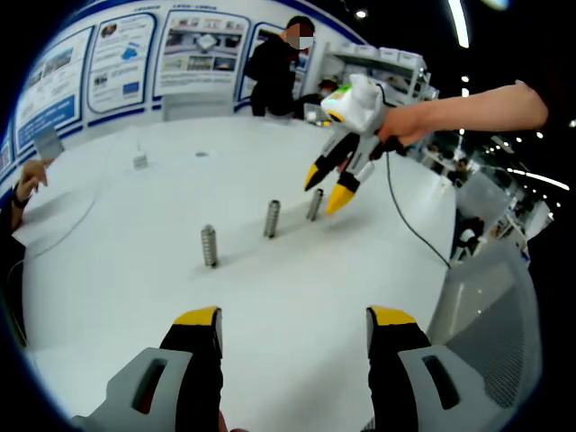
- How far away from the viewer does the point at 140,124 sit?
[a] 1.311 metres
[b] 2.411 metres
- [a] 1.311 metres
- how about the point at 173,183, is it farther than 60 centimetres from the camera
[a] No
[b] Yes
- [a] No
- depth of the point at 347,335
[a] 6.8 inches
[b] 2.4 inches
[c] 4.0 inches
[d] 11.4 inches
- [a] 6.8 inches
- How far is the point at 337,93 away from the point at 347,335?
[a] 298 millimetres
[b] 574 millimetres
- [a] 298 millimetres
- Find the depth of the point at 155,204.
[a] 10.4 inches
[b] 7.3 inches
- [a] 10.4 inches
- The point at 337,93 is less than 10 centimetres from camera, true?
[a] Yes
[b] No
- [b] No
